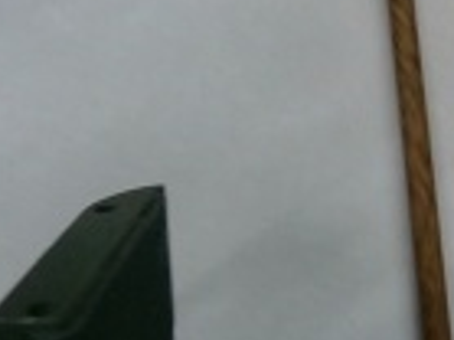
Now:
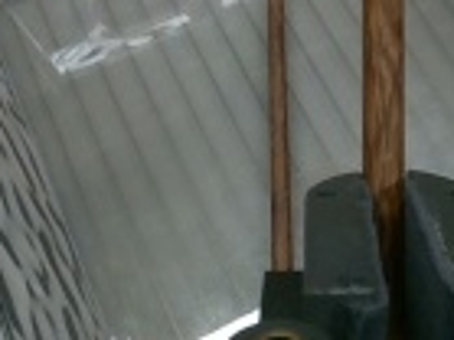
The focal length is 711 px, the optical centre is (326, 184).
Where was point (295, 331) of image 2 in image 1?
on the gripper
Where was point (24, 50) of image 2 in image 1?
out of view
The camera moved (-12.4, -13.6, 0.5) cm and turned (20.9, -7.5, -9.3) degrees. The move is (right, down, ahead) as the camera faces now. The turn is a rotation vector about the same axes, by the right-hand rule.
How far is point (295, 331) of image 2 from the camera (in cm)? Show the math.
In image 1: it moves with the camera, so can't triangulate
Estimated depth ~ 7.3 cm
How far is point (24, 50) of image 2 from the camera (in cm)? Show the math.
In image 1: out of view, so can't triangulate
Estimated depth ~ 23.4 cm
